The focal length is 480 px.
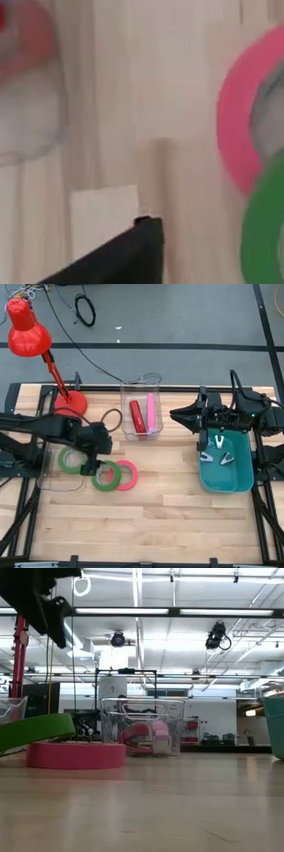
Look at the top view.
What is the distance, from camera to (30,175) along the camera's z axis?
0.31m

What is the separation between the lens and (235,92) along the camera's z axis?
259 mm

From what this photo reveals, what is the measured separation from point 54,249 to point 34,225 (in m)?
0.02

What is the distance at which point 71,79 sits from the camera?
31.3 centimetres

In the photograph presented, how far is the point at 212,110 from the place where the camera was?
0.29 metres

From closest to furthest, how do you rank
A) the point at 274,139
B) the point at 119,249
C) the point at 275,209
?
the point at 119,249, the point at 275,209, the point at 274,139

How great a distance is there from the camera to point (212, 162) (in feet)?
0.93

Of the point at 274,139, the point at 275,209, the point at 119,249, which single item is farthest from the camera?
the point at 274,139

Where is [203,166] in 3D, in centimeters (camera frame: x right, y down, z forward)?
(3.7, 1.4, 28.3)

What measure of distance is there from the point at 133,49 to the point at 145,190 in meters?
0.09

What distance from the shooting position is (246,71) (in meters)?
0.26

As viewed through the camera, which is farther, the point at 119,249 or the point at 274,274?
the point at 274,274

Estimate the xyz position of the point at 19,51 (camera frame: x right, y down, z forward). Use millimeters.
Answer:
(-68, -53, 302)

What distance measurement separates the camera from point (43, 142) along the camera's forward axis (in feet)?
1.02

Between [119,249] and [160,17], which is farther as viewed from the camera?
[160,17]

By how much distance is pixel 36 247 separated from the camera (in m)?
0.30

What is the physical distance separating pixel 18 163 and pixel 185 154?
0.340 ft

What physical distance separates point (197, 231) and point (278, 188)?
7.6 cm

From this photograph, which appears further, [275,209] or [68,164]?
[68,164]

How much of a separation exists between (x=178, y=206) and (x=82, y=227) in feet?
0.20

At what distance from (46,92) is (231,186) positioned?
0.13 m

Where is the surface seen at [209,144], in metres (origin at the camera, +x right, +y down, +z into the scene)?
(0.041, 0.001, 0.284)

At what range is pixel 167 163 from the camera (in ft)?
0.95
